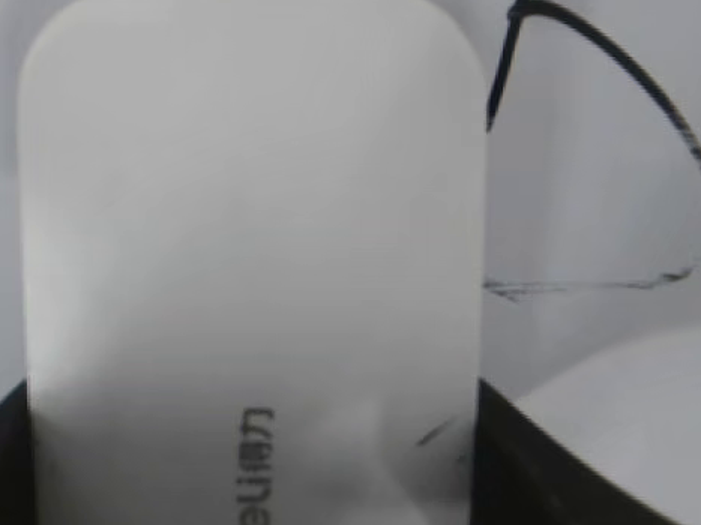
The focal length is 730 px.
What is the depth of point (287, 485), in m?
0.101
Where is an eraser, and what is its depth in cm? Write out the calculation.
Location: (254, 200)
Edges: (24, 317), (481, 317)
Size in the image = 481 - 24 = 457 px
Actual size ≈ 6.1 cm
Distance from the camera = focal length * actual size / size in the image = 730 * 6.1 / 457 = 9.7 cm
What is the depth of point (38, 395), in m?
0.100
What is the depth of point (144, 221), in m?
0.096
